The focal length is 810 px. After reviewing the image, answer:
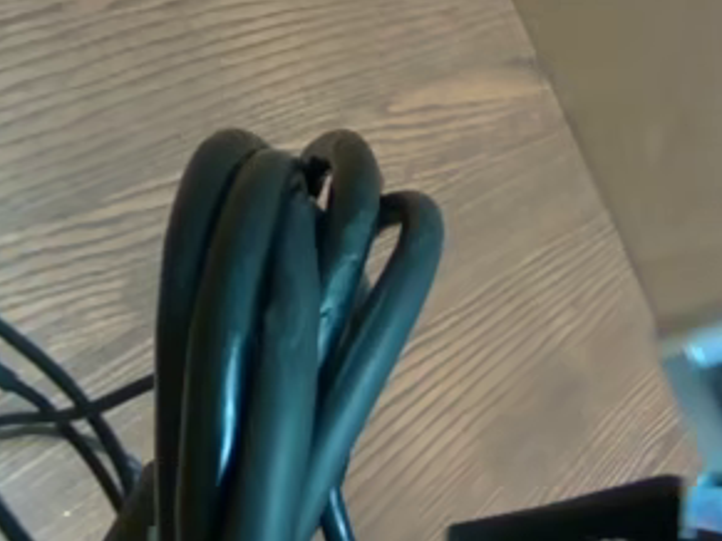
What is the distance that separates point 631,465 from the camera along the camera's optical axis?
2.462 feet

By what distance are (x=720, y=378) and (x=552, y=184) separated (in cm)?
57.8

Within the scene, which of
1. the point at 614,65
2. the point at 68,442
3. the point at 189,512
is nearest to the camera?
the point at 189,512

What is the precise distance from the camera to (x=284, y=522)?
70 millimetres

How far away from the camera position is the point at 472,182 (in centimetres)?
68.9

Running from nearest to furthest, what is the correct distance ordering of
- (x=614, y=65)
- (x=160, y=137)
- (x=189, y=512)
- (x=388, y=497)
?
1. (x=189, y=512)
2. (x=160, y=137)
3. (x=388, y=497)
4. (x=614, y=65)

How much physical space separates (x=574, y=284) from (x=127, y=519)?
0.71 meters

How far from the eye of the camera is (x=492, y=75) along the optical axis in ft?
2.47

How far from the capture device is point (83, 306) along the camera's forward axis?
41.4 centimetres

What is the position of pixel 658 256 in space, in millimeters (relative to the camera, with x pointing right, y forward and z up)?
(278, 824, 15)

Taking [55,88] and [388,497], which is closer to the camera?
[55,88]

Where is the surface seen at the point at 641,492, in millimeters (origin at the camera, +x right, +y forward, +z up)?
(89, 285, -72)

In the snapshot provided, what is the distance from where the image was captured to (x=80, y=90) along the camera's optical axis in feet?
1.45

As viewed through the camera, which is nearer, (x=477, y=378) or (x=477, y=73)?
(x=477, y=378)

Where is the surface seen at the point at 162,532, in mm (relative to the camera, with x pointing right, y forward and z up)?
(-18, 71, -23)

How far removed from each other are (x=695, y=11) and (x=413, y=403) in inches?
16.80

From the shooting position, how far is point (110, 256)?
0.43m

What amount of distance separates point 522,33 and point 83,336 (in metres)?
0.57

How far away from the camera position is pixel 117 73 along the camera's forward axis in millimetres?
462

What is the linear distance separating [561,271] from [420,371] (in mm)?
219

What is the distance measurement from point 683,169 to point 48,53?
0.58 metres

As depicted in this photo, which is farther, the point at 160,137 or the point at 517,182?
the point at 517,182

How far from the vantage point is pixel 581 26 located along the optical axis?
78.6cm
